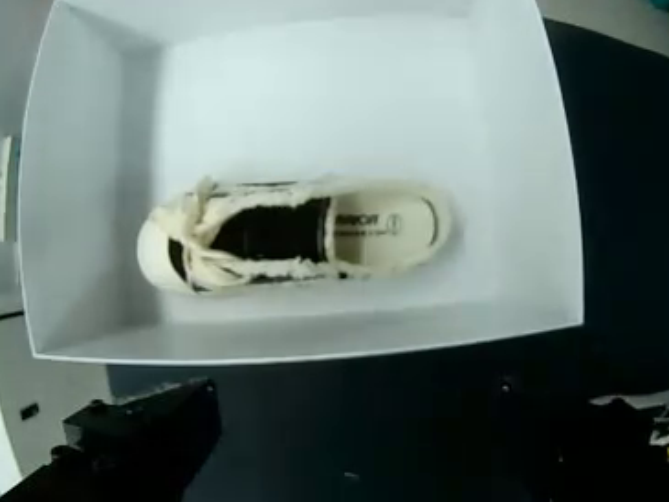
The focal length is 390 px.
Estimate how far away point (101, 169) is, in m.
0.313
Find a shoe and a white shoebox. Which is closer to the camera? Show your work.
Shoe: at (224, 237), depth ≈ 28.2 cm
White shoebox: at (338, 48), depth ≈ 34.0 cm
Depths: 28.2 < 34.0
Closer: shoe
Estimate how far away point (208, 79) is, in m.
0.339
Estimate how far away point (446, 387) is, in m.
0.345
